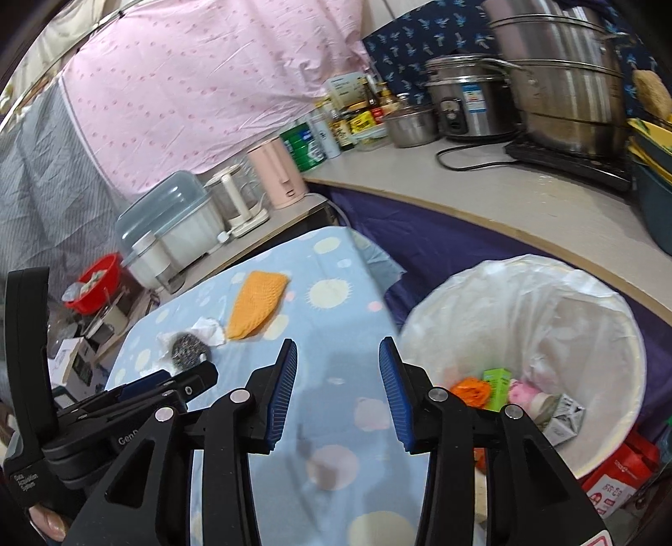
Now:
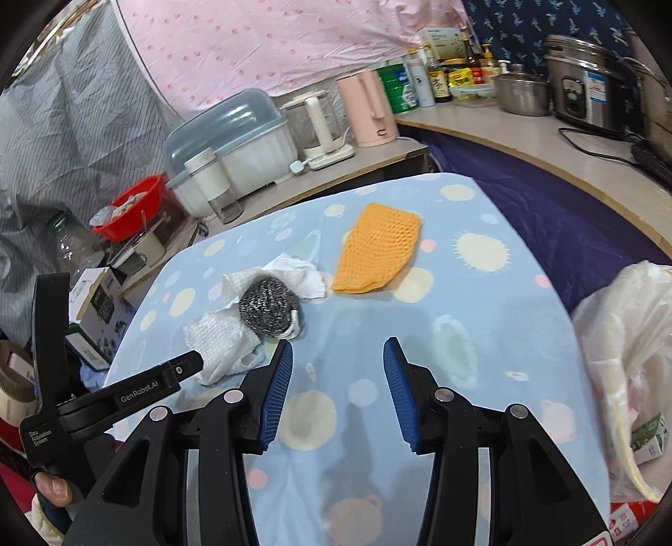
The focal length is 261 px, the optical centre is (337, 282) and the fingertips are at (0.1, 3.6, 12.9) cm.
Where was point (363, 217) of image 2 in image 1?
[246, 283]
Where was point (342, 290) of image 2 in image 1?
[232, 338]
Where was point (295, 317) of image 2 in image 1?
[204, 358]
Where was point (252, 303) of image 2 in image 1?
[176, 352]
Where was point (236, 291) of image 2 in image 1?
[166, 345]
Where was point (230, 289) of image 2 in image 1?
[163, 345]
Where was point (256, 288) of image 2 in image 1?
[179, 342]
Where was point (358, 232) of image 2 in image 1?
[242, 295]
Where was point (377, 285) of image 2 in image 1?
[248, 331]
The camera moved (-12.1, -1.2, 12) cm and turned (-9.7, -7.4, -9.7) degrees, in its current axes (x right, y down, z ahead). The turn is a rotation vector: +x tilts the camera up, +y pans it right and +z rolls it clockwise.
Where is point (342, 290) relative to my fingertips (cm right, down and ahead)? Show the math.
Same point in image 1: (232, 338)
Lens distortion: too large to triangulate
Depth by eye ≈ 27.2 cm
Right of the camera = (x - centre x) · depth / focal length = (342 - 337) · 27.2 / 261 = 0.5 cm
Down from the camera = (y - centre y) · depth / focal length = (290 - 282) · 27.2 / 261 = 0.8 cm
From the fingertips = (right, down, depth) - fingertips = (0.5, 0.8, 27.2) - (0.1, 3.6, 12.9) = (0.4, -2.8, 14.3) cm
If I closed now, would that point be between the fingertips? no
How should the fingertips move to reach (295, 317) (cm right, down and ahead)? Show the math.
Same point in image 1: (204, 358)
Lens distortion: too large to triangulate
Depth by eye ≈ 24.3 cm
Right of the camera = (x - centre x) · depth / focal length = (295 - 337) · 24.3 / 261 = -3.9 cm
Down from the camera = (y - centre y) · depth / focal length = (317 - 282) · 24.3 / 261 = 3.3 cm
From the fingertips = (right, down, depth) - fingertips = (-3.9, 3.3, 24.3) - (0.1, 3.6, 12.9) = (-4.0, -0.3, 11.4) cm
If I closed now, would that point be between the fingertips? no
